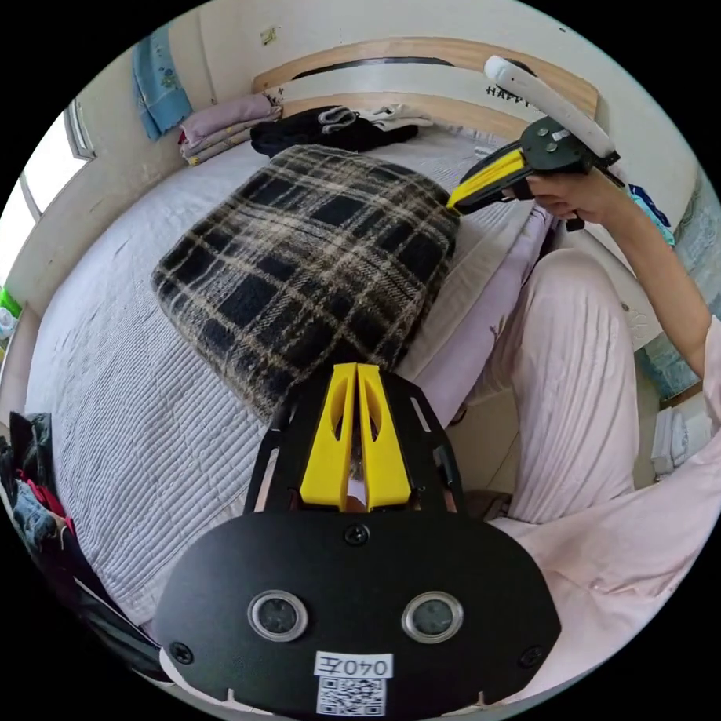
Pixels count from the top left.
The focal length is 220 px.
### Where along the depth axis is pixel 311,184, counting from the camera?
It's roughly 23.4 centimetres from the lens.

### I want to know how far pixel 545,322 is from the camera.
Its depth is about 22.9 centimetres.

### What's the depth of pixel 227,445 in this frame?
Pixel 227,445 sits about 19.2 centimetres away.

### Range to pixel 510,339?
29.4 centimetres.

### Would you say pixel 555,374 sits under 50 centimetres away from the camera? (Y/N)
Y

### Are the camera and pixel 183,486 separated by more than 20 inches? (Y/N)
N

